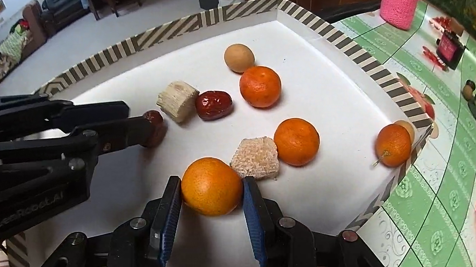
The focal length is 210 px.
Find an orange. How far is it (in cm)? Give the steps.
Position in the image: (211, 186)
Endpoints: (186, 170), (237, 204)
Apparent size = sqrt((237 - 186)^2 + (204 - 170)^2) = 61 px
Real size: about 3.3 cm
Distance from the camera = focal length * real size / apparent size = 210 * 3.3 / 61 = 11.4 cm
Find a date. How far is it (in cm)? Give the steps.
Position in the image: (213, 104)
Endpoints: (196, 109), (232, 100)
Apparent size = sqrt((232 - 196)^2 + (109 - 100)^2) = 37 px
Real size: about 2.8 cm
Distance from the camera = focal length * real size / apparent size = 210 * 2.8 / 37 = 15.9 cm
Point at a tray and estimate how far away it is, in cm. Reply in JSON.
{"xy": [335, 86], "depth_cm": 17.0}
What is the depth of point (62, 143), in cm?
7.9
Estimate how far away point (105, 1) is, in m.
2.65
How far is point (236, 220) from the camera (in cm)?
11.9
